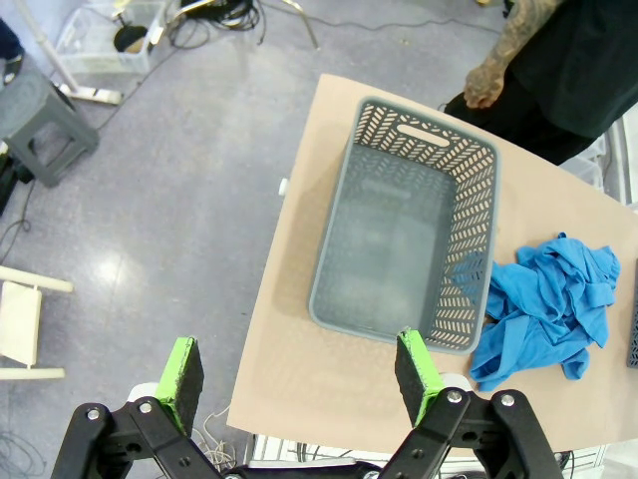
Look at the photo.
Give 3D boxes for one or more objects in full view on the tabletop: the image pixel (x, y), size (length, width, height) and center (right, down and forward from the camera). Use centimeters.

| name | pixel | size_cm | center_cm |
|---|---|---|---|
| gray plastic basket | [411, 226] | [33.5, 21.3, 11.6] | [12.7, -2.5, 50.2] |

